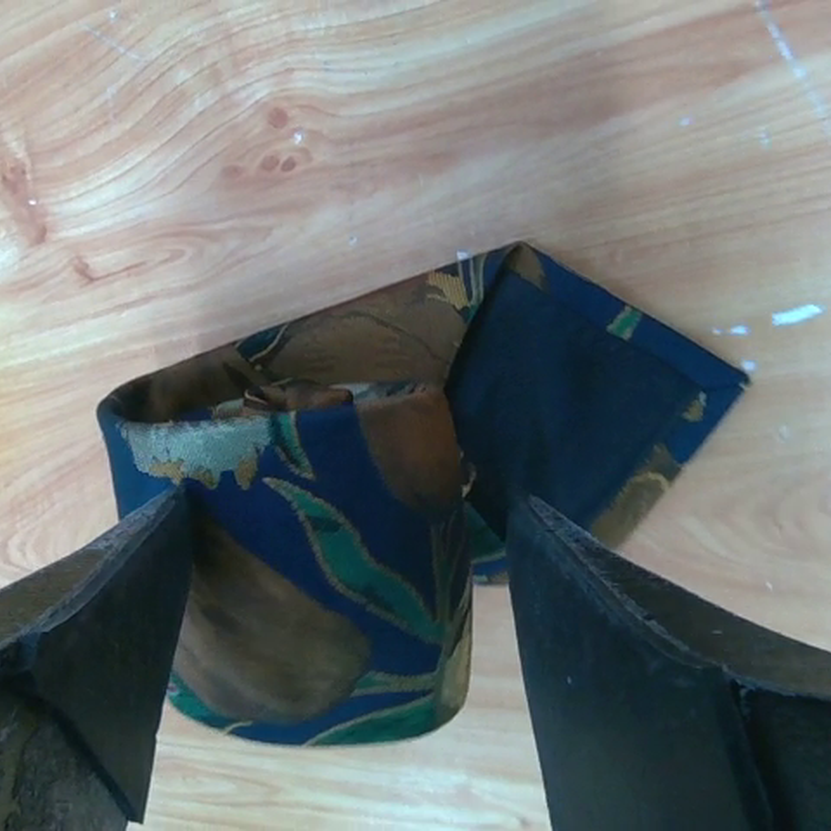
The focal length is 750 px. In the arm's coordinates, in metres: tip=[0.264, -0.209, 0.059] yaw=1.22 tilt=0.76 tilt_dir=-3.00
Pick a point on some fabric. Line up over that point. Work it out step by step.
Fabric: at (350, 433)
Going straight down, the gripper lands at: (349, 509)
Offset right in the image ≈ 0.007 m
Offset up in the image ≈ 0.019 m
Image right, in the arm's axes = (cos(yaw), sin(yaw)) = (cos(1.22), sin(1.22)) = (0.344, 0.939)
Image up, in the arm's axes = (-sin(yaw), cos(yaw)) = (-0.939, 0.344)
Move = offset right × image right + offset up × image up = 0.007 × (0.344, 0.939) + 0.019 × (-0.939, 0.344) = (-0.015, 0.013) m
Goal = tip + move = (0.264, -0.209) + (-0.015, 0.013) = (0.249, -0.196) m
Distance to move = √((-0.015)² + 0.013²) = 0.01985 m
Lined up to begin with (within 0.02 m)? 0.01985 < 0.02, so yes
